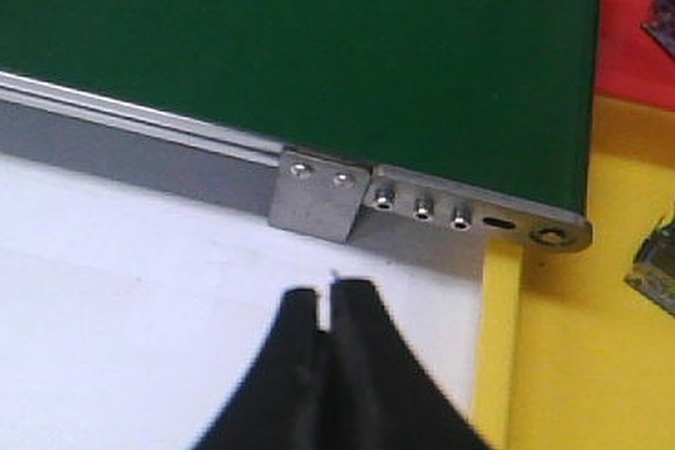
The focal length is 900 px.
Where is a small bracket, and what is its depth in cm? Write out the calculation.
Location: (319, 192)
Opposite edges: (276, 186), (360, 206)
Apparent size = sqrt((360 - 276)^2 + (206 - 186)^2) = 86 px
Real size: about 3.3 cm
Depth = focal length * real size / apparent size = 900 * 3.3 / 86 = 34.5 cm
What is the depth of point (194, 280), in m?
0.36
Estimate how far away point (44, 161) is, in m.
0.38
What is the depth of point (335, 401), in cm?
8.9
